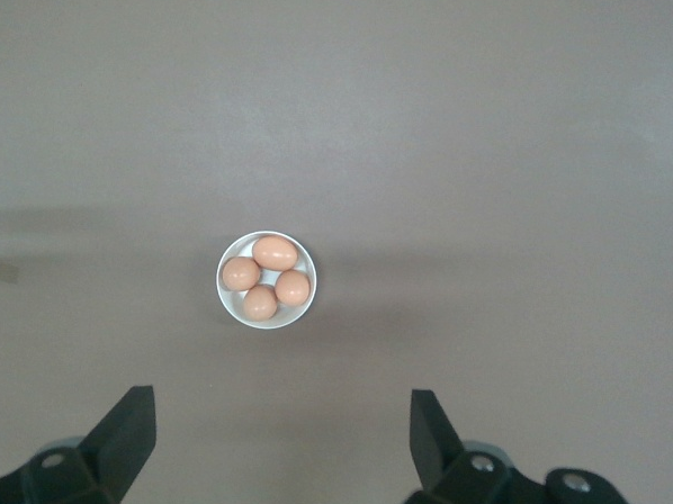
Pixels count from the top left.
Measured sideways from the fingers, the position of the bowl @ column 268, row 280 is 4.6 cm left.
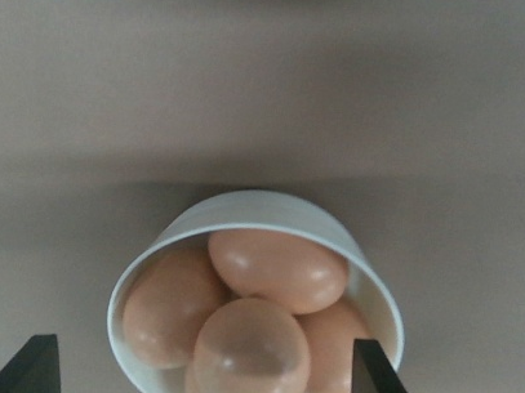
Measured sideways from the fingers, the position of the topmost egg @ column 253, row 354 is 1.5 cm right.
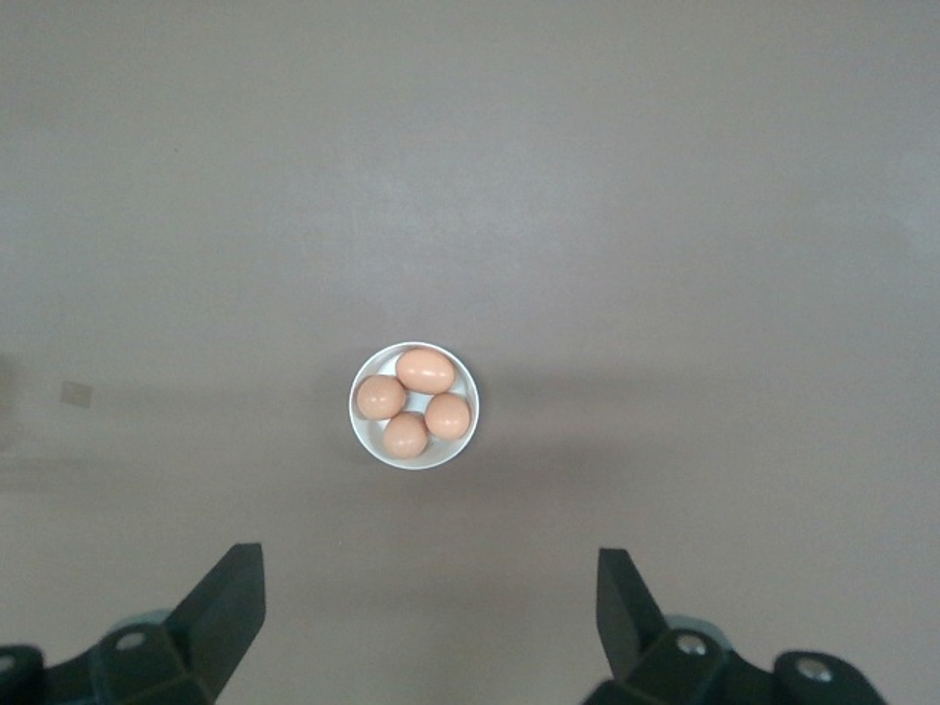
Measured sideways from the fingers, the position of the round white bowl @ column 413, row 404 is 4.4 cm left.
